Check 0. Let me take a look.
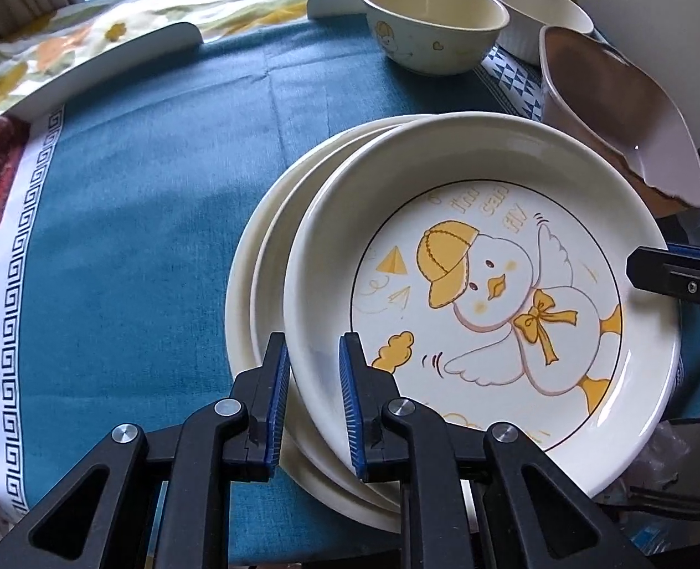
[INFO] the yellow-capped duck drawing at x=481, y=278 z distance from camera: 137 mm
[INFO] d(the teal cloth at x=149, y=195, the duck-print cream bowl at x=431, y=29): 213 mm
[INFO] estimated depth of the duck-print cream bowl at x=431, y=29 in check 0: 163 mm
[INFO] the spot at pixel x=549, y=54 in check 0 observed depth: 172 mm
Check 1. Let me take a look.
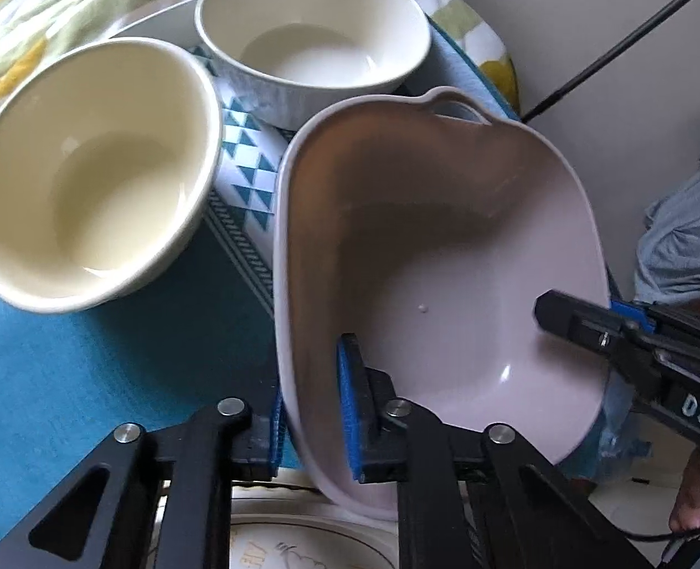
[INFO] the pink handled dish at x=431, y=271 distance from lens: 170 mm
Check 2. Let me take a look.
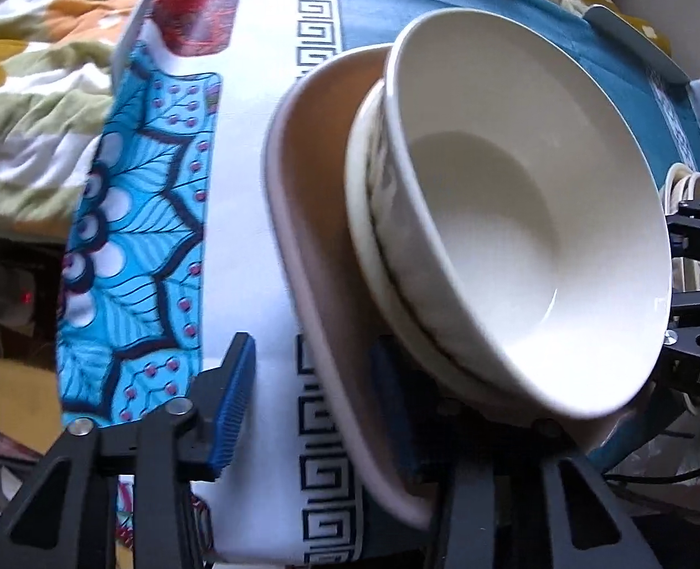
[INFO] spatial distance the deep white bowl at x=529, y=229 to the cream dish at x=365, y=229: 83 mm
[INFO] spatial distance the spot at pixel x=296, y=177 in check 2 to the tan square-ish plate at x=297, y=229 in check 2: 15 mm
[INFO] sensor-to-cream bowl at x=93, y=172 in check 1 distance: 134 mm
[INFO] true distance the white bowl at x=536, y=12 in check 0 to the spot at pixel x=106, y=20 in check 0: 1028 mm
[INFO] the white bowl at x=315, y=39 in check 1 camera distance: 185 mm
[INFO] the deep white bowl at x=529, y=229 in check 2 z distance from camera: 122 mm
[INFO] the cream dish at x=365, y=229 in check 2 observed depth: 76 mm
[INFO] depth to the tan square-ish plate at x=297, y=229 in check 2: 77 mm
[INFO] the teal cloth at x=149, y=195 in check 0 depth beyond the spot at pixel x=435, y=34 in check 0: 28 mm
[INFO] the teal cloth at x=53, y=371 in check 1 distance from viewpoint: 123 mm
